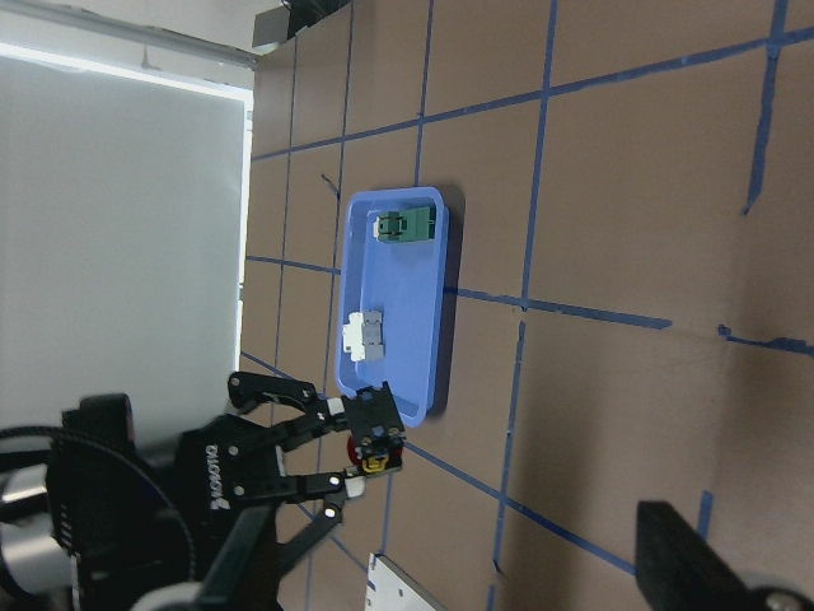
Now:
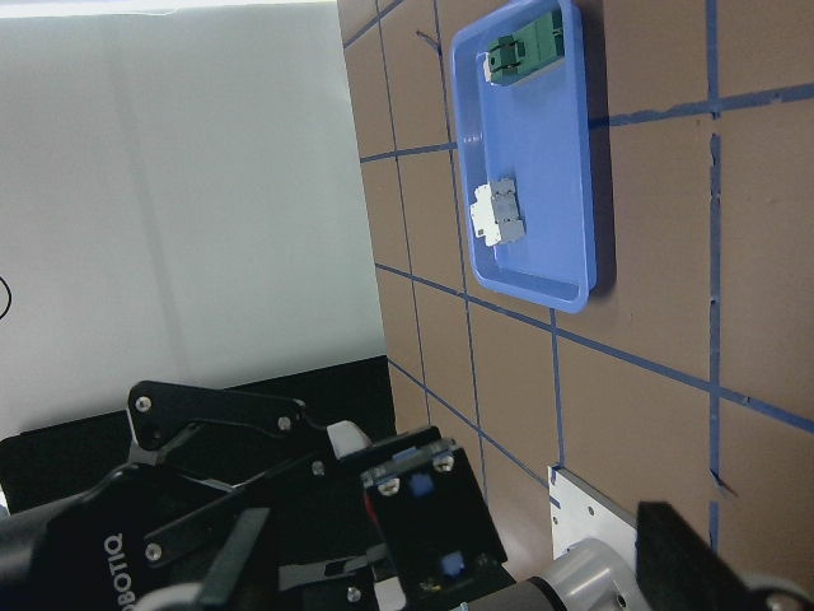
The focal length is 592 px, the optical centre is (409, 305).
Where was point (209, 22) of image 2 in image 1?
[114, 89]
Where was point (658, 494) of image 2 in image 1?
[453, 578]
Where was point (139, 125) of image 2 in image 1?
[14, 166]
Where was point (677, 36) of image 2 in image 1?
[507, 251]
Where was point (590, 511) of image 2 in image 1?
[400, 593]
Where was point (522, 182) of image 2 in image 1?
[387, 317]
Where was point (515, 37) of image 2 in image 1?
[401, 214]
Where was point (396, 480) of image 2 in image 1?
moved
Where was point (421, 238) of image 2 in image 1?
[291, 339]
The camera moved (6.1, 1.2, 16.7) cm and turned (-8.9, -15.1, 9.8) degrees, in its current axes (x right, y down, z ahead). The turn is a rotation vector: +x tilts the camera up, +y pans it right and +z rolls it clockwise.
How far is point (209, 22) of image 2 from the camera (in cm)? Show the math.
In image 1: (114, 89)
Lens distortion: small
Corrected for the turn = (114, 89) rotated by (8.9, 15.1, -9.8) degrees = (240, 46)
Disparity in x = 240 - 209 = 31 px
Pixels from centre = 240 - 409 = -169 px
Depth = (focal length × move right - pixels from centre × move ahead) / disparity = (592 × 6.1 - (-169) × 16.7) / 31 = (3611.2 - (-2822.3)) / 31 = 6433.5 / 31 = 207.5 cm
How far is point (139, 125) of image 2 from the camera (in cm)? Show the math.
In image 1: (14, 166)
Lens distortion: small
Corrected for the turn = (14, 166) rotated by (8.9, 15.1, -9.8) degrees = (176, 142)
Disparity in x = 176 - 139 = 37 px
Pixels from centre = 176 - 409 = -233 px
Depth = (focal length × move right - pixels from centre × move ahead) / disparity = (592 × 6.1 - (-233) × 16.7) / 37 = (3611.2 - (-3891.1)) / 37 = 7502.3 / 37 = 202.8 cm
